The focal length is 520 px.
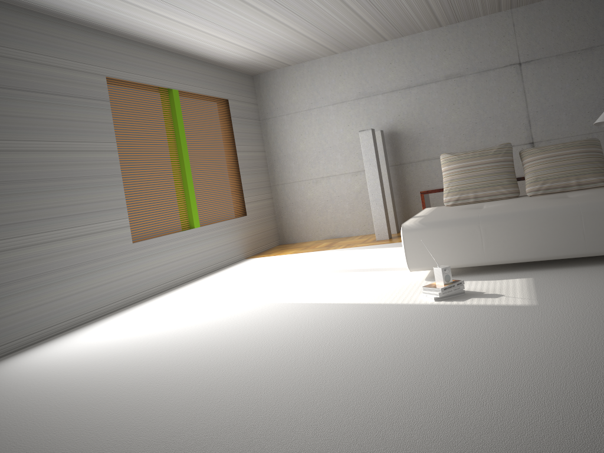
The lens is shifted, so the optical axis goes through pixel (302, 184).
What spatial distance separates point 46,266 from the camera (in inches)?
191

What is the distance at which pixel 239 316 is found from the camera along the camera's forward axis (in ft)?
14.5

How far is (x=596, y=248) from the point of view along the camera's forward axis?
4.13m

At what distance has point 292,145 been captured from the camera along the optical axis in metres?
9.36

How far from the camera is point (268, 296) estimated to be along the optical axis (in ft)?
16.5

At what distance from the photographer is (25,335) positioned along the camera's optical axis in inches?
179

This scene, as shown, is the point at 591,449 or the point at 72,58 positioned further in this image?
the point at 72,58

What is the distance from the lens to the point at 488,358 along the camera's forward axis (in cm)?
263

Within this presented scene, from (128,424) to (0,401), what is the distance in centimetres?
121

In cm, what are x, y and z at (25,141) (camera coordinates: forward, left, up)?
(483, 257, 40)

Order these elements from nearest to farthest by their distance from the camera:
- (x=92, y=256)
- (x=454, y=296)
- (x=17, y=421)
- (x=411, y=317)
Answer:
(x=17, y=421)
(x=411, y=317)
(x=454, y=296)
(x=92, y=256)

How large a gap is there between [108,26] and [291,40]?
2712 mm

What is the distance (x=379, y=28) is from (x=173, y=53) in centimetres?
304

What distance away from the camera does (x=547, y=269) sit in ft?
14.2

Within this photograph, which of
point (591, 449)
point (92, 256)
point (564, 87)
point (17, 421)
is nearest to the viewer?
point (591, 449)

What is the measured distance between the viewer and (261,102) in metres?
9.53

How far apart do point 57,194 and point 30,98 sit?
3.09ft

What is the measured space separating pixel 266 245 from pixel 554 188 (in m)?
5.04

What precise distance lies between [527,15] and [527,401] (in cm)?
709

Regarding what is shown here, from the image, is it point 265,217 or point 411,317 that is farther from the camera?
point 265,217

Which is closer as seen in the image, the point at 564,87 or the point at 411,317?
the point at 411,317

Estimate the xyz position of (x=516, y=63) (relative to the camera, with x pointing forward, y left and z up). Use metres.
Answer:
(7.91, -3.25, 1.83)

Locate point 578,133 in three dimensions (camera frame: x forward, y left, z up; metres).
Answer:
(7.66, -4.06, 0.75)
